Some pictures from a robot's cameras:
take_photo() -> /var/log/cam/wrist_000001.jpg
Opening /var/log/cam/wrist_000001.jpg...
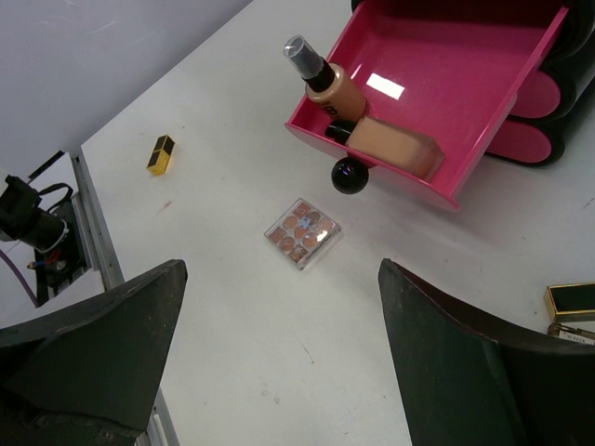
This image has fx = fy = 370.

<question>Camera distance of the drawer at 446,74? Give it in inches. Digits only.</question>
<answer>11.7</answer>
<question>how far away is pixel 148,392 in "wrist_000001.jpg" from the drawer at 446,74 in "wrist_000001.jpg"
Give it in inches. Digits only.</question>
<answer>12.0</answer>
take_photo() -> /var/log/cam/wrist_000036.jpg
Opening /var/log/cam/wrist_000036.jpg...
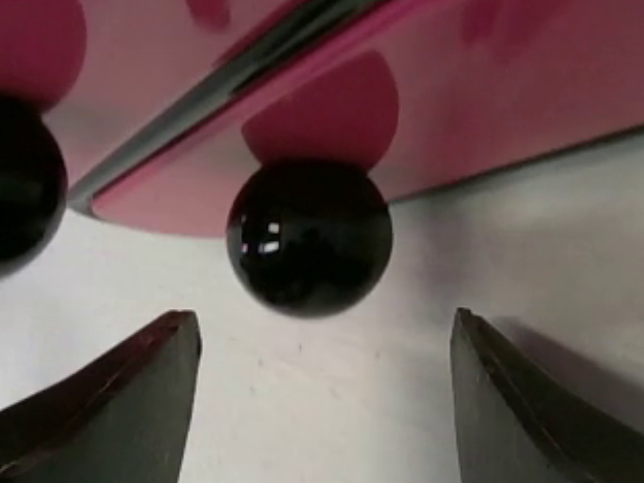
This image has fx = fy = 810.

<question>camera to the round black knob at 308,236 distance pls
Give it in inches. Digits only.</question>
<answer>5.5</answer>
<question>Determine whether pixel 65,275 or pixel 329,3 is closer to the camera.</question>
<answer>pixel 329,3</answer>
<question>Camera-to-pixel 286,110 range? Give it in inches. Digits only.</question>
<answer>4.6</answer>
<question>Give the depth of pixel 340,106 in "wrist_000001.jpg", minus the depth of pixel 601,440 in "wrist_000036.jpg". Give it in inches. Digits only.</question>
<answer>8.5</answer>
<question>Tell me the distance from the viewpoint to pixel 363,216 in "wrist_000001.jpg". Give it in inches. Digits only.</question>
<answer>16.1</answer>
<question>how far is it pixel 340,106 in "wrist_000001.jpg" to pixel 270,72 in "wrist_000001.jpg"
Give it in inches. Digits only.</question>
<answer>15.8</answer>
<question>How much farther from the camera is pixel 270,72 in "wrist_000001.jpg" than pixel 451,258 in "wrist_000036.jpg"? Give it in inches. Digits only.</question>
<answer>19.1</answer>
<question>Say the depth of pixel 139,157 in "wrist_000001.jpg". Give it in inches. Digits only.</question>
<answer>27.2</answer>
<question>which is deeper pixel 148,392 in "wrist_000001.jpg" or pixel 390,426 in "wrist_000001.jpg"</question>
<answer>pixel 390,426 in "wrist_000001.jpg"</answer>
